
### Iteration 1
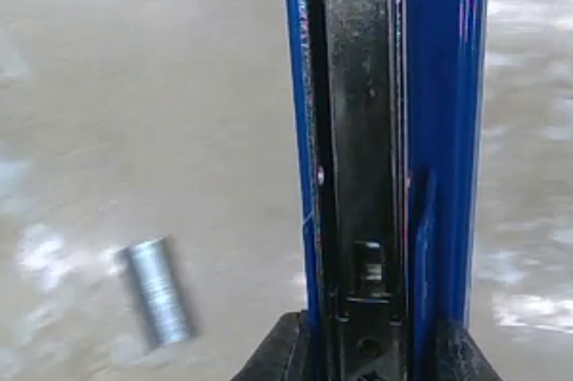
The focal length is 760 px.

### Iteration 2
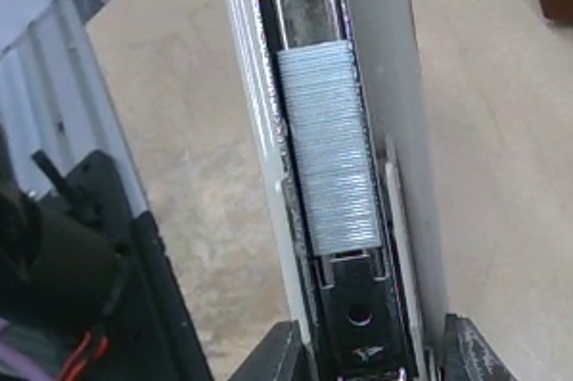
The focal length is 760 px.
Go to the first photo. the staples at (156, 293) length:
1.4 inches
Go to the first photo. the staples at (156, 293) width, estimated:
0.7 inches
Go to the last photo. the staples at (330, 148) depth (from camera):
5.1 inches
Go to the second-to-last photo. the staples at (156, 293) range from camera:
9.9 inches
